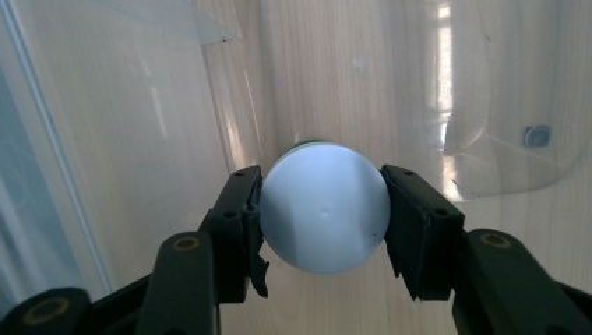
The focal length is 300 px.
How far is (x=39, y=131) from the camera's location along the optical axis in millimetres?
145

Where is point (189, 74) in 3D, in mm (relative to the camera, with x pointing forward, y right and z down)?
(136, -48, -42)

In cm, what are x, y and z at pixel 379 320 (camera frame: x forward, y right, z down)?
(17.1, 4.8, 8.6)

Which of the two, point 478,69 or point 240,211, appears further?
point 478,69

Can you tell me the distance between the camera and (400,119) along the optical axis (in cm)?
13.9

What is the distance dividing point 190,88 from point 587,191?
0.197 m

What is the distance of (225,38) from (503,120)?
0.132 m

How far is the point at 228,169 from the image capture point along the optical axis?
0.483 feet

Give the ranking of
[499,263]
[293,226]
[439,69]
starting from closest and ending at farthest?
[499,263] < [293,226] < [439,69]

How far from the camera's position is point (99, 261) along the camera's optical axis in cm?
16.4

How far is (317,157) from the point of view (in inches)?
3.58

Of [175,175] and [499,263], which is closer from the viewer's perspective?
[499,263]

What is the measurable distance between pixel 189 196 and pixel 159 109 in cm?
4.4

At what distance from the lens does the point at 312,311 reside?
6.70 inches

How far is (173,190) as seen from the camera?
152mm

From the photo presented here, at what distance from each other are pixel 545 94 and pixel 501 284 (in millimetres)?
124

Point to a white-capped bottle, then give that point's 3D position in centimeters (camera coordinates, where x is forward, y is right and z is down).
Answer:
[324,205], at (8.9, 0.9, 1.1)

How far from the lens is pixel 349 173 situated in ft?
0.296
